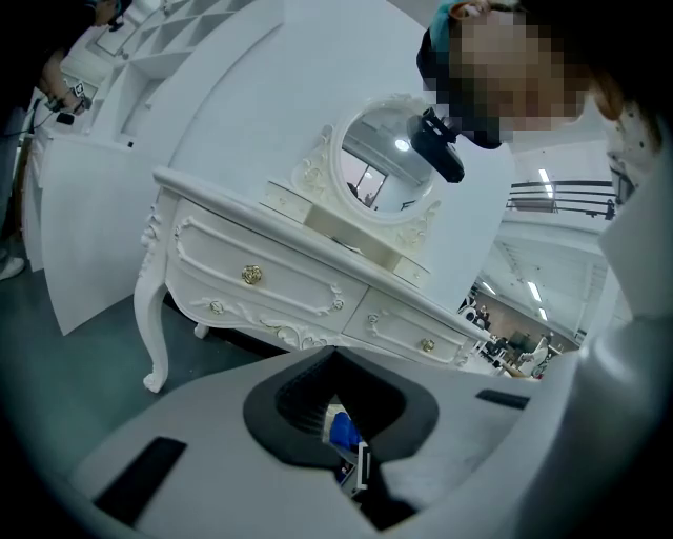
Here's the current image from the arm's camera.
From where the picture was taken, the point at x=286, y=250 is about 248 millimeters away.
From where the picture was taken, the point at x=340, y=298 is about 293 millimeters away.
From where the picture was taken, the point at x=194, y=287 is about 232 millimeters away.
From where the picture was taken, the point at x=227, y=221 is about 210 millimeters away.
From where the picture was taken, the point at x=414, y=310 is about 315 millimeters away.
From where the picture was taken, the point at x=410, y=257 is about 577 millimeters away.
